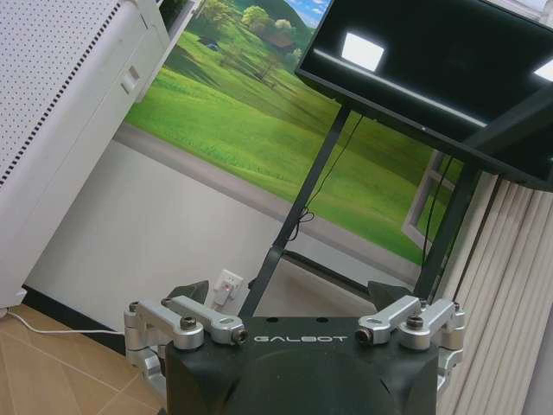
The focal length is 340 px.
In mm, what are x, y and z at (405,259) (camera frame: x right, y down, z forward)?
(519, 191, 1308)

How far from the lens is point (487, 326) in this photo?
45.01 inches

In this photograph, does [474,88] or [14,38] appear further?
[474,88]

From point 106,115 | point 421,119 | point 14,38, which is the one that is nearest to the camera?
point 14,38

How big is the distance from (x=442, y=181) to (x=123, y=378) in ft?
4.453

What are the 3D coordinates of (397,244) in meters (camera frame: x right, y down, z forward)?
(0.488, 0.132, 1.315)

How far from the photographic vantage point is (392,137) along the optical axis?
4.509 ft

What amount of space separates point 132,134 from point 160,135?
0.108m

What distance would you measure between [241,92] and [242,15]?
0.351 m

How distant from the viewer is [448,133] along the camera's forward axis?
1.122 meters

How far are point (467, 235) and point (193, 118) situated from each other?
112.7 centimetres

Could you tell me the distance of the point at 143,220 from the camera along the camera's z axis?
1.282 metres

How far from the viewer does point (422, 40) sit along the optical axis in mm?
1170

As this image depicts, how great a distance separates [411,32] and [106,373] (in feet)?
4.958

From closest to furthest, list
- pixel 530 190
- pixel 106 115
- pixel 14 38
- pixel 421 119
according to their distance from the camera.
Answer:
pixel 14 38, pixel 106 115, pixel 421 119, pixel 530 190

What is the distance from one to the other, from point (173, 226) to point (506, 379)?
127.0cm

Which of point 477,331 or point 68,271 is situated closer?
point 477,331

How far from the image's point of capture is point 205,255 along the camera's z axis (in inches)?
50.16

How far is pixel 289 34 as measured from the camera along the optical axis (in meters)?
1.422

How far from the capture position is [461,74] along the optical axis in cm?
115.3

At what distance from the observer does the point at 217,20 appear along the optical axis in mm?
1416

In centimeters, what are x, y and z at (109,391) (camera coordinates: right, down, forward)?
(-46.1, 51.3, 95.2)

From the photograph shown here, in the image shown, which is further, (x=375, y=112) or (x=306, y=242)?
(x=306, y=242)
